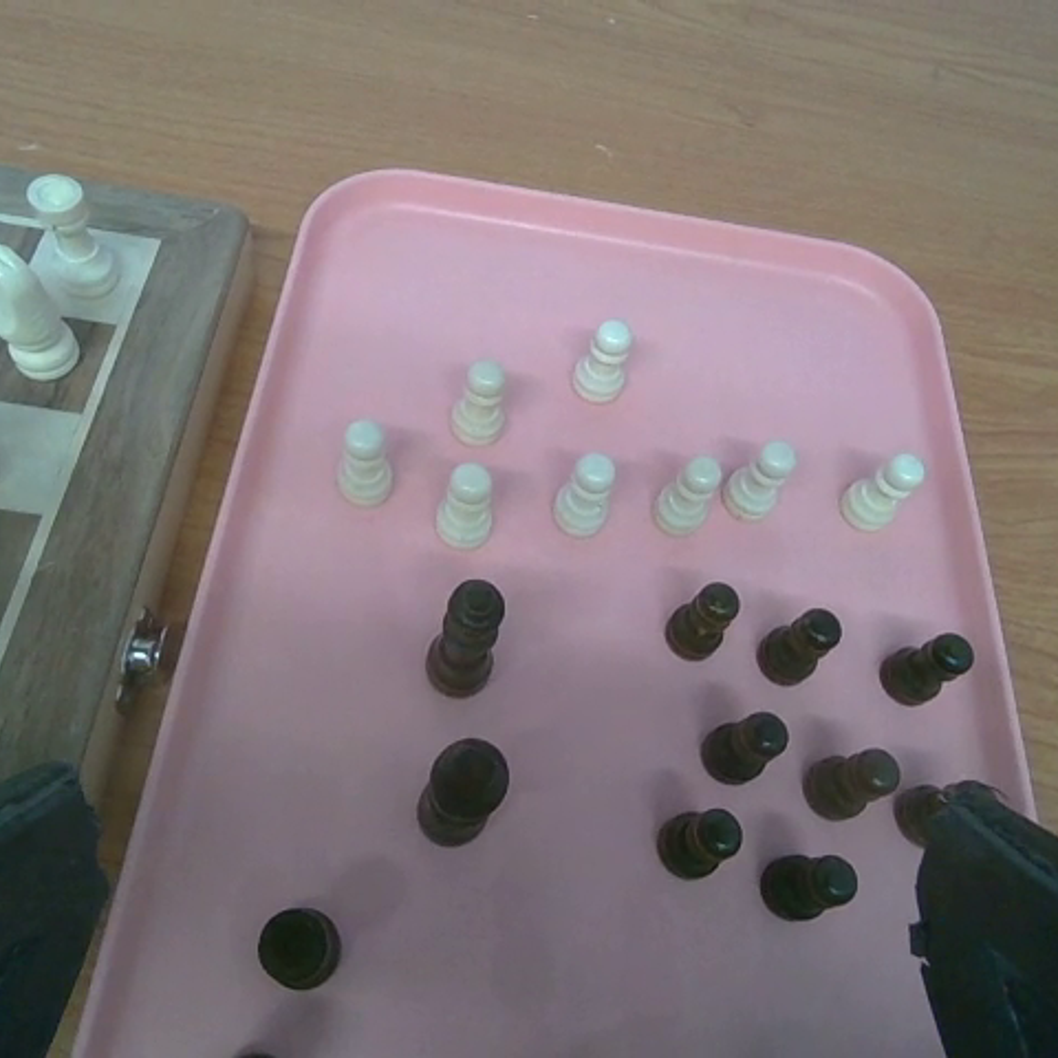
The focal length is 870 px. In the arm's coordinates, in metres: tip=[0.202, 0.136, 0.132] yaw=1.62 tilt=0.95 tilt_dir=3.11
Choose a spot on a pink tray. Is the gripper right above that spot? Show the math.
Pink tray: at (682, 265)
Spot straight below the gripper: (455, 918)
Offset right in the picture: about 0.073 m
Offset up in the picture: about 0.216 m
Picture right, in the arm's axes = (cos(yaw), sin(yaw)) = (cos(1.62), sin(1.62)) = (-0.049, 0.999)
Picture up, in the arm's axes = (-sin(yaw), cos(yaw)) = (-0.999, -0.049)
Move = offset right * picture right + offset up * picture up = 0.073 * (-0.049, 0.999) + 0.216 * (-0.999, -0.049) = (-0.219, 0.062) m
New position = tip + move = (0.202, 0.136) + (-0.219, 0.062) = (-0.017, 0.198) m
Distance to move = sqrt((-0.219)^2 + 0.062^2) = 0.228 m
Lined up (within 0.02 m)? 0.228 >= 0.02, so no
